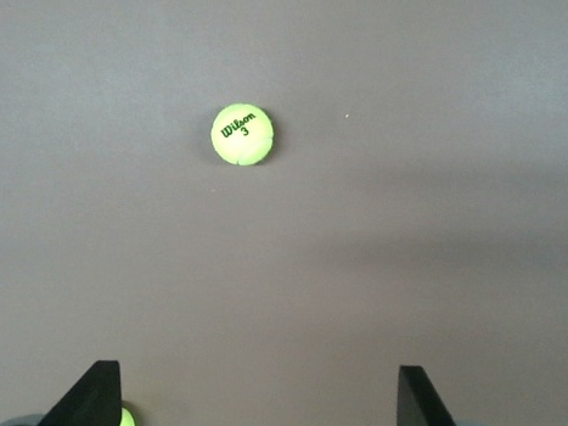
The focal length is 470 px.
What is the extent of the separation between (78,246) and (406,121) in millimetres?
430

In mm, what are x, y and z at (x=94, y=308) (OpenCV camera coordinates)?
(-243, 122, 604)

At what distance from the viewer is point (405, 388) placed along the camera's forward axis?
144mm

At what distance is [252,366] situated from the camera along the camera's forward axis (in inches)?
24.09

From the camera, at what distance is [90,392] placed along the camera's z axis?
13.2 cm

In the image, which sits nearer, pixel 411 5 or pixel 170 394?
pixel 411 5

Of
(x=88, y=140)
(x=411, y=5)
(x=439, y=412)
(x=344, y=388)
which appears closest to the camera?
(x=439, y=412)

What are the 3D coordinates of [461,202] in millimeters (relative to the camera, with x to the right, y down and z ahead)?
(215, -13, 568)

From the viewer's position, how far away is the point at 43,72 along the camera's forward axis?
0.56m

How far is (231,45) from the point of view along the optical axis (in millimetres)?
544

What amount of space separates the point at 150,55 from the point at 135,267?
0.843 feet

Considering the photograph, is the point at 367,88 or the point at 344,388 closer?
the point at 367,88

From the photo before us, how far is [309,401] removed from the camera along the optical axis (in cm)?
61.9

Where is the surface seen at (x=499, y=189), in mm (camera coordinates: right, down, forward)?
(260, -29, 564)

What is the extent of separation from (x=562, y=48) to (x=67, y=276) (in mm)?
656

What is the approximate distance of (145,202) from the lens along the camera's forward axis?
578 millimetres

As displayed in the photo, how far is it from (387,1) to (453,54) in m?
0.10

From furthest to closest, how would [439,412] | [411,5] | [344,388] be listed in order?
[344,388], [411,5], [439,412]

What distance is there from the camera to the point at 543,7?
1.729 ft

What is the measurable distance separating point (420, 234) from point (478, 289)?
104 mm

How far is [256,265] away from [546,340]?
38.4cm

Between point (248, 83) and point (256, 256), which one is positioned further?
point (256, 256)

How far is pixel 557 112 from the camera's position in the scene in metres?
0.55
